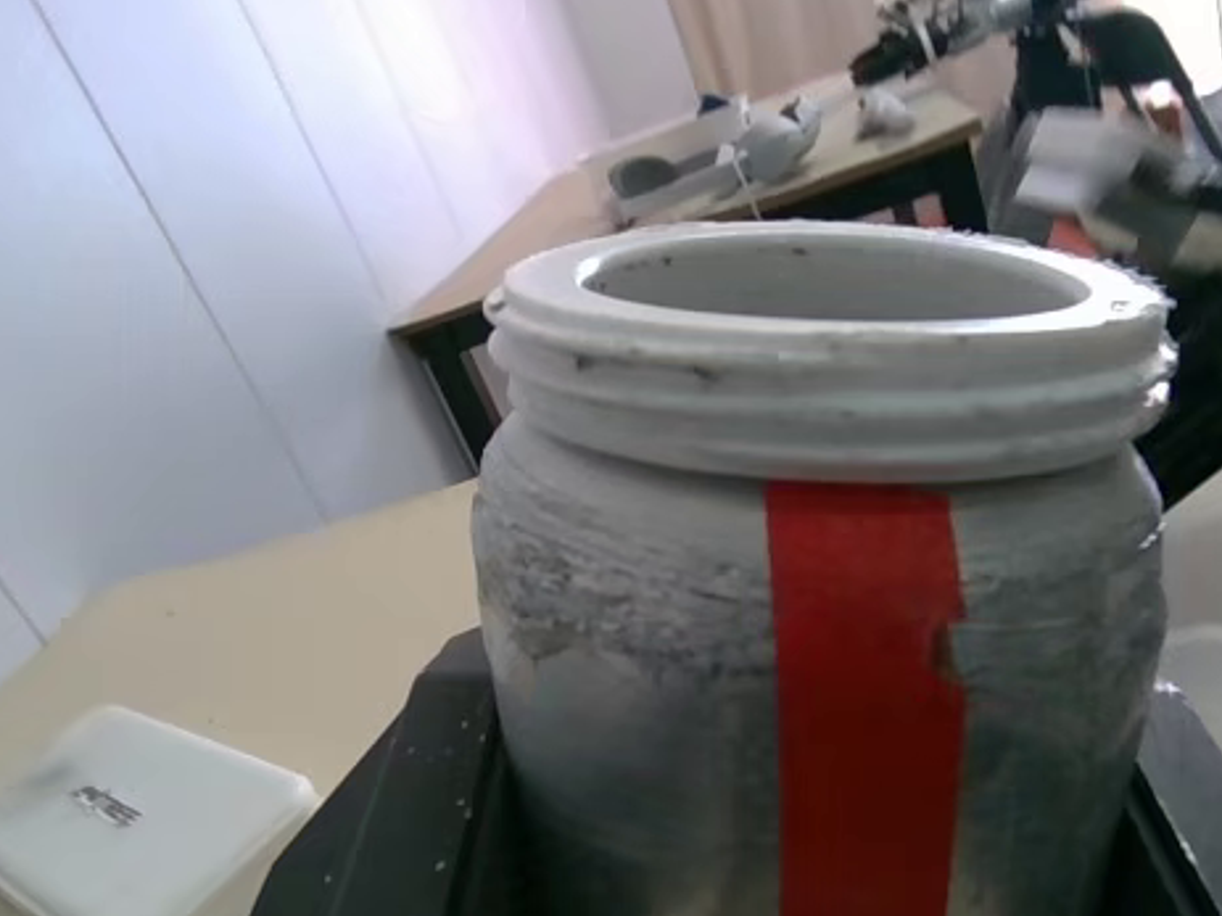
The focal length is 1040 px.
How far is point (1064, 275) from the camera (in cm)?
7.1
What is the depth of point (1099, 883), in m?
0.068
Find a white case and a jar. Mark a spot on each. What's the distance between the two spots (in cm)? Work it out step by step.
White case: at (133, 840), depth ≈ 38.2 cm
Jar: at (814, 523), depth ≈ 5.6 cm
Gap in the image plane ≈ 23.9 cm
Depth gap = 38.2 - 5.6 = 32.6 cm
Total distance = √(gap in the image plane² + depth gap²) = √(23.9² + 32.6²) = 40.4 cm
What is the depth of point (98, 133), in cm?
86.6
